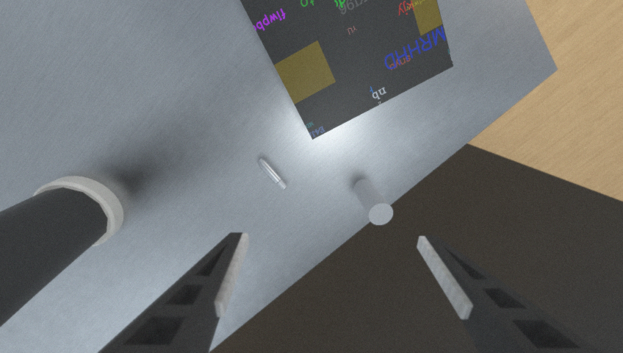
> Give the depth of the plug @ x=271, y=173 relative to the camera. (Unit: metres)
Looks like 0.302 m.
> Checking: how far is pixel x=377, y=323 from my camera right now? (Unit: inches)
The camera is 21.4 in from pixel x=377, y=323.
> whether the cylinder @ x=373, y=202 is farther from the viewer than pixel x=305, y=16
yes
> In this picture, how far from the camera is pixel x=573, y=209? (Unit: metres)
I'd say 0.427 m.
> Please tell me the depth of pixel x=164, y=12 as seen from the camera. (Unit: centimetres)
Its depth is about 24.5 cm.
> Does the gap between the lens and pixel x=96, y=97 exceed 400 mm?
no
